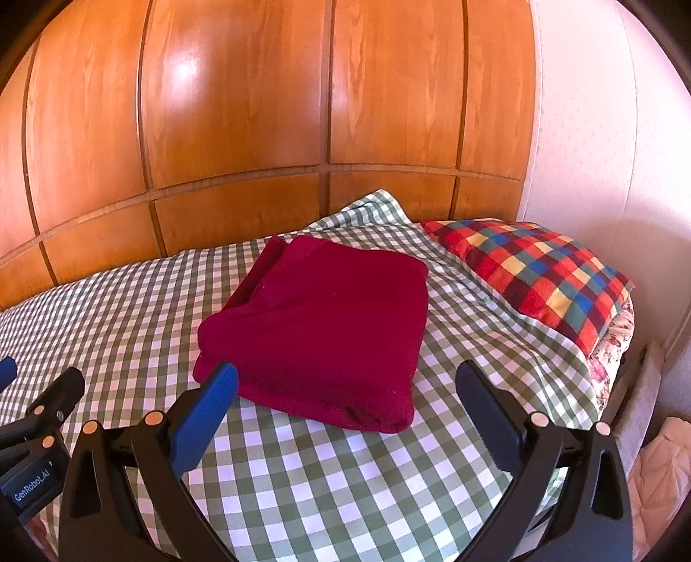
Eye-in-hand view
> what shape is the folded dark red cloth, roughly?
roughly rectangular
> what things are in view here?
a folded dark red cloth, a checkered bedspread, a plaid pillow, wood panels and black gripper parts
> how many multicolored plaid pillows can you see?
there's just one.
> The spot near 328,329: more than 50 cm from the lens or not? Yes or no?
No.
